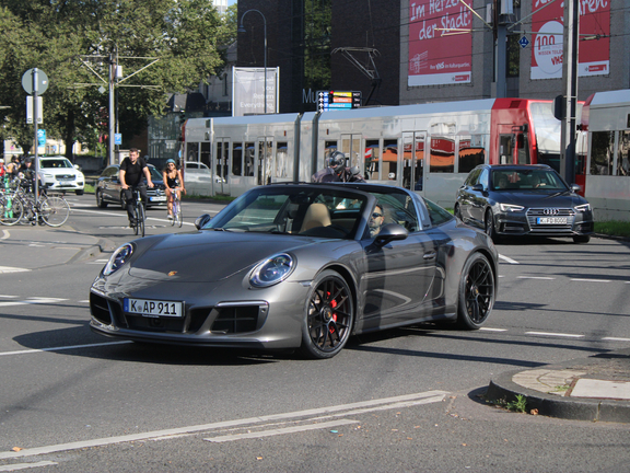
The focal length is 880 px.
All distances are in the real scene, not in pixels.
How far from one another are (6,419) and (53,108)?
5563cm

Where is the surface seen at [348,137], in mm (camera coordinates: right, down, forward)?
(1127, -3346, 29798)

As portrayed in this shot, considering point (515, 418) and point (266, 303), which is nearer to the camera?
point (515, 418)

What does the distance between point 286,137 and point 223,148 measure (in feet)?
13.5

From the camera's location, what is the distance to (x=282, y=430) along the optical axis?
4608 millimetres

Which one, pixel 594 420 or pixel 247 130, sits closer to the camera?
pixel 594 420

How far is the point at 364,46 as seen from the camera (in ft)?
186

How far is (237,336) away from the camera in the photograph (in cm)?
606

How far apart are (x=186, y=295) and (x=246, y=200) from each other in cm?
172

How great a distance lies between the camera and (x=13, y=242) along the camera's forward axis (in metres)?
16.8

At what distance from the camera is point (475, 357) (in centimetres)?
682

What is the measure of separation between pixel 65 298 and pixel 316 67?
54.0 metres

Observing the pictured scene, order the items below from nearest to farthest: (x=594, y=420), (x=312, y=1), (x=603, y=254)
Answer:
(x=594, y=420) < (x=603, y=254) < (x=312, y=1)

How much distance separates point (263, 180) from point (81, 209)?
7356 mm

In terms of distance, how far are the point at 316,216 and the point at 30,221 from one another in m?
15.9

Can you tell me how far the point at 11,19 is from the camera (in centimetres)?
5825

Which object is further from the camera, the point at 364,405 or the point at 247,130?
the point at 247,130

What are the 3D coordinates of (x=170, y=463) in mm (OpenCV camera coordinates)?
(-659, 1032, 3996)

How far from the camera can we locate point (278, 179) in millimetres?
33954

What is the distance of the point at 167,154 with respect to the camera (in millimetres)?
76846

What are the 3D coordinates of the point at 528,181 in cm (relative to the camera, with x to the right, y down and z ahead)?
(443, -114, 1829)

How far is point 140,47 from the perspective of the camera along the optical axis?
58267mm

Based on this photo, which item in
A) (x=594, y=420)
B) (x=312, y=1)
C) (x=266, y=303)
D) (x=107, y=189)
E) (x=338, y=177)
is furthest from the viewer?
(x=312, y=1)
